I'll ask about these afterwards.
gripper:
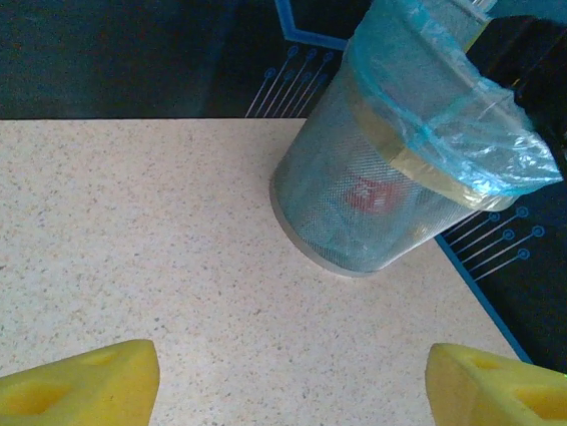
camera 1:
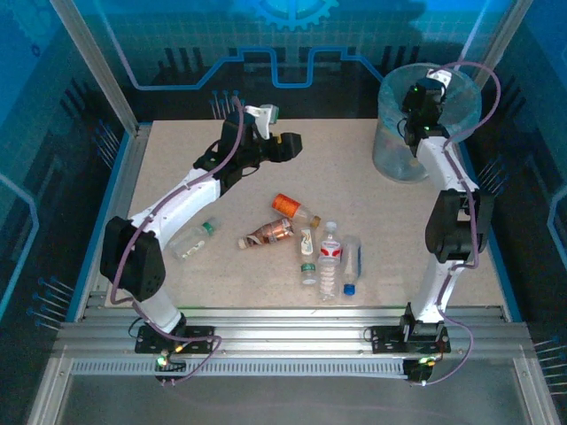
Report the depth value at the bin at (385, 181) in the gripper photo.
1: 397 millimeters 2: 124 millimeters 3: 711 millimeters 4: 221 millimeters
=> 1
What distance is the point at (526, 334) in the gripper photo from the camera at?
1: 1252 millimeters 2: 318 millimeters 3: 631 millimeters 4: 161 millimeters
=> 3
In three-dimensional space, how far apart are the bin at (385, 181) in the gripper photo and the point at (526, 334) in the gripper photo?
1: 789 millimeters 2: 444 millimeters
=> 2
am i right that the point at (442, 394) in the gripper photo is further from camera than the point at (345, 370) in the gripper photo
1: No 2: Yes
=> 1
